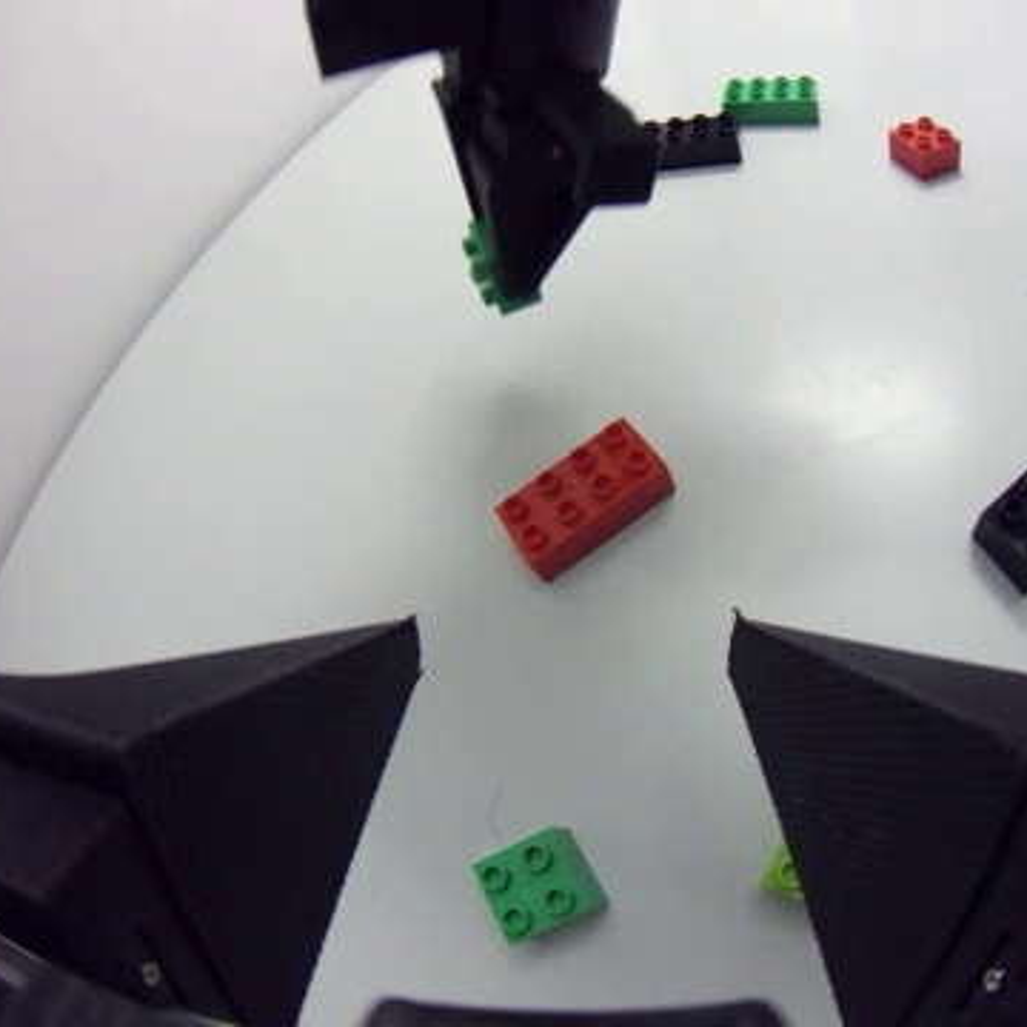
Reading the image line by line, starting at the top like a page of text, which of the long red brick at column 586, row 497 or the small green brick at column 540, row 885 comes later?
The small green brick.

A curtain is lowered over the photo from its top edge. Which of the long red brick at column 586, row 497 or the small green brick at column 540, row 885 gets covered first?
The long red brick.

